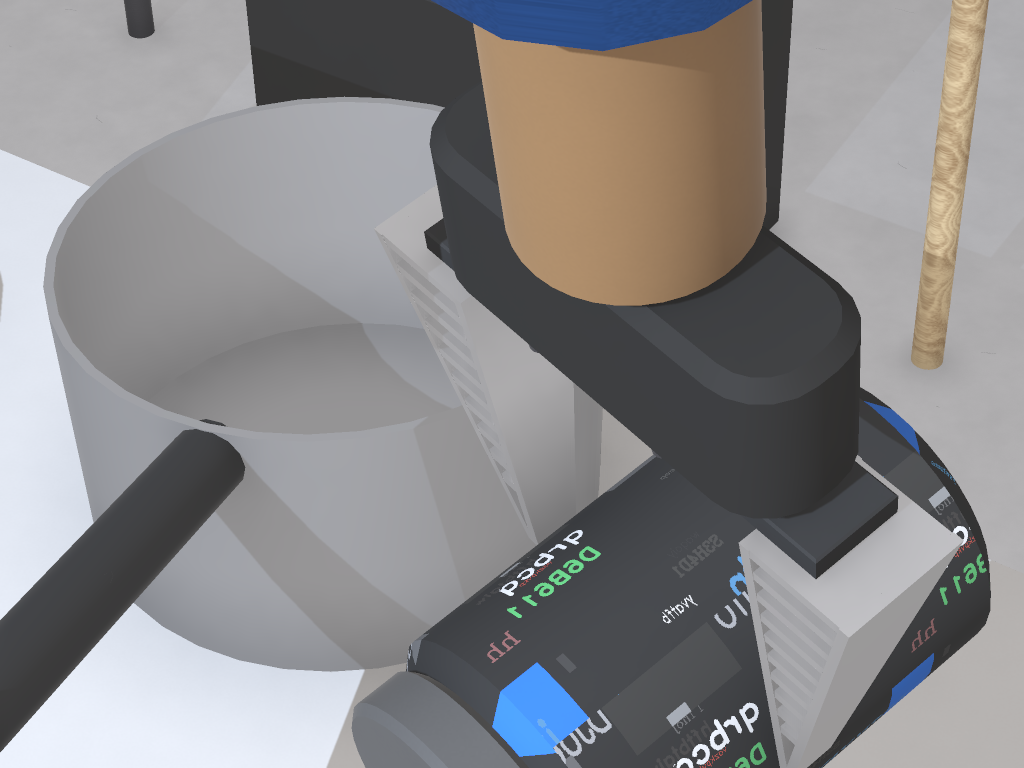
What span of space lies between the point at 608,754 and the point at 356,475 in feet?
0.67

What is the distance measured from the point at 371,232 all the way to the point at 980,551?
346mm

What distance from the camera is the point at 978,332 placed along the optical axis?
7.055ft

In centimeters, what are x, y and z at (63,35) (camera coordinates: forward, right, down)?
(255.4, -47.4, -36.9)

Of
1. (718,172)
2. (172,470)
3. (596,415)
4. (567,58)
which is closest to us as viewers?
(567,58)

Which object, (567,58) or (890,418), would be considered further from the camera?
(890,418)

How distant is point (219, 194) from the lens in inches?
31.46

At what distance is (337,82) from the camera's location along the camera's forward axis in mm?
1855

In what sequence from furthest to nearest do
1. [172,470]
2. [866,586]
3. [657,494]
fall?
[172,470] > [657,494] > [866,586]

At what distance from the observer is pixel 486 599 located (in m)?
0.51

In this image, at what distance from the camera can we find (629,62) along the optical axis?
1.165 ft

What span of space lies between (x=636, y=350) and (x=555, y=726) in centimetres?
10.7

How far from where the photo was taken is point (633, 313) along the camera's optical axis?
1.329 ft

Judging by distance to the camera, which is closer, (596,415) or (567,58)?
(567,58)

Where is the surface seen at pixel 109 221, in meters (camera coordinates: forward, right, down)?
(0.766, -0.128, -0.052)

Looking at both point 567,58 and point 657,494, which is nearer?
point 567,58

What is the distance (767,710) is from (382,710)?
8.0cm

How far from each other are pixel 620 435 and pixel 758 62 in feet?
1.42

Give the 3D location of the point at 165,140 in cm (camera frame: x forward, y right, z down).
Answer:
(77.5, -11.1, -7.8)

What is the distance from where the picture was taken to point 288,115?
791 millimetres

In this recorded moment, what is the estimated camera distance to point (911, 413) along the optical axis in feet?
6.79

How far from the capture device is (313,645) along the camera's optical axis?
719mm

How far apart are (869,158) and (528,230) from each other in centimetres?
200.0
